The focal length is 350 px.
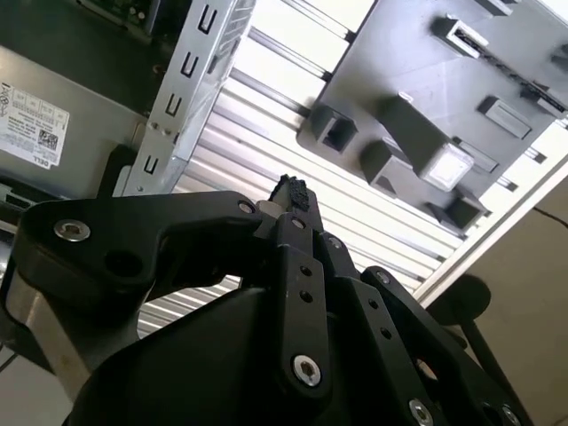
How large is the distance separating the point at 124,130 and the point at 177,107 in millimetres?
44

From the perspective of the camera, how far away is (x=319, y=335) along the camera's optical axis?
7.2 cm

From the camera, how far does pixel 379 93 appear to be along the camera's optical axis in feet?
1.102

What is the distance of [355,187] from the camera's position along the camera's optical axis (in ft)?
1.303

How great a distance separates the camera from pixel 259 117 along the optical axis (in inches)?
13.93

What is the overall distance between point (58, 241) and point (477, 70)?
36.6cm

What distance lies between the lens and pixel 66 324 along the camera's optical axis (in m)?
0.064

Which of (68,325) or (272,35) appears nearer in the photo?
(68,325)

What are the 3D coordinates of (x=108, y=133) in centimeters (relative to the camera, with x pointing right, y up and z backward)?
(-10.1, 4.5, -20.1)

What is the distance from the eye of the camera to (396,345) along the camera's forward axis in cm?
7.9

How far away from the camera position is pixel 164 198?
0.093 metres

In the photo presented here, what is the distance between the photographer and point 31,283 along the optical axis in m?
0.067

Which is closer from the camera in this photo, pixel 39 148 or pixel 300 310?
pixel 300 310

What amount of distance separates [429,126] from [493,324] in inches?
73.72

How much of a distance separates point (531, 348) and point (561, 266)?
0.578 m

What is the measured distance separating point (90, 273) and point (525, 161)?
44.0cm

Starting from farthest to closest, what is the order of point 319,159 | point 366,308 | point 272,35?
point 319,159 → point 272,35 → point 366,308

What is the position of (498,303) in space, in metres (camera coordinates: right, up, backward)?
(1.030, -0.435, -1.664)

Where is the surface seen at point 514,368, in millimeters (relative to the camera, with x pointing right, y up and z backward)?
(1297, -878, -1948)

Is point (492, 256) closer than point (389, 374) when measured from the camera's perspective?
No

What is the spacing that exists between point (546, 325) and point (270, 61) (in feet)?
6.862

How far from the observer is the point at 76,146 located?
20.6 cm

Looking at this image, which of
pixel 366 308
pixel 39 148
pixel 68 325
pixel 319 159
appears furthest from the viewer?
pixel 319 159
